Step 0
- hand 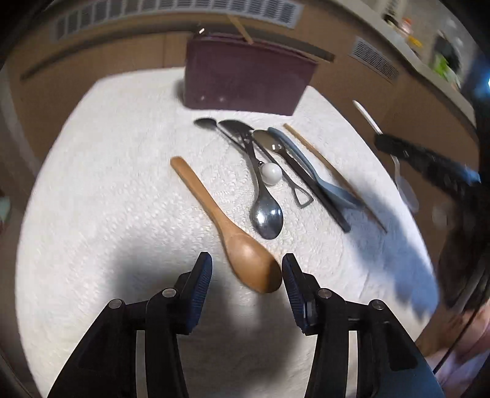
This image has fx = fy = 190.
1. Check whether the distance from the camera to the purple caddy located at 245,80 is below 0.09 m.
No.
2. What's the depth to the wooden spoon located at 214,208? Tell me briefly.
0.149 m from the camera.
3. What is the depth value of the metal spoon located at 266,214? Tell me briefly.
Maybe 0.157 m.
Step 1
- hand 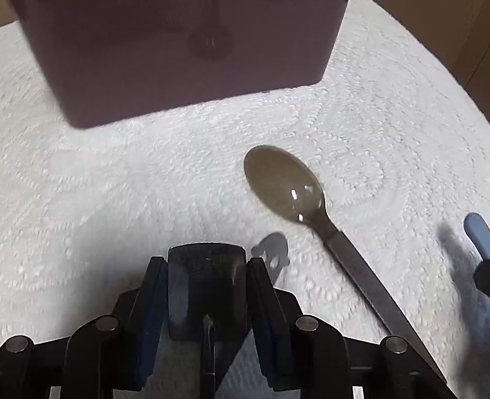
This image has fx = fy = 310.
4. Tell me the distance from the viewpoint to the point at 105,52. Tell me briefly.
Depth: 0.121 m.
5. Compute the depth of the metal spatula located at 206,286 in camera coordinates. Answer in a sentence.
I'd say 0.105 m.
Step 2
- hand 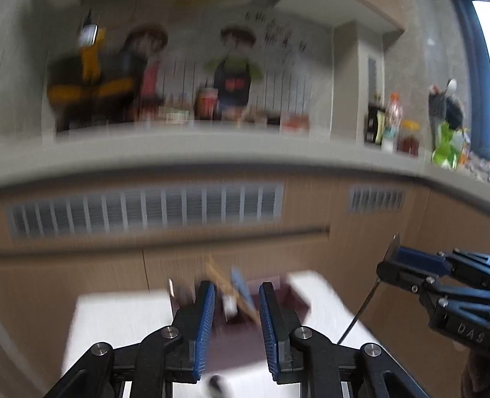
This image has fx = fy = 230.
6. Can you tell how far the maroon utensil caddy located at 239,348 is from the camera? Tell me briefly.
Depth: 0.259 m.
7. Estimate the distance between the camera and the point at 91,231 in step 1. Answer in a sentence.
I'd estimate 0.128 m.
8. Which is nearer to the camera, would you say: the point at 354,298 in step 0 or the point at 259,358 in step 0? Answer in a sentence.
The point at 259,358 in step 0 is nearer.
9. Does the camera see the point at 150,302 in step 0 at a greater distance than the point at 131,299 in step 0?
No.
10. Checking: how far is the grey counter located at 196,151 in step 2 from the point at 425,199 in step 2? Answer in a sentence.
It comes to 0.748 m.
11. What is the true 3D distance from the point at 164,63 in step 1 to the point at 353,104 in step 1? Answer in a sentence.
It's about 0.123 m.
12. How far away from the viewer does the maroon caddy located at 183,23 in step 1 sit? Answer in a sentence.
It's roughly 0.122 m from the lens.
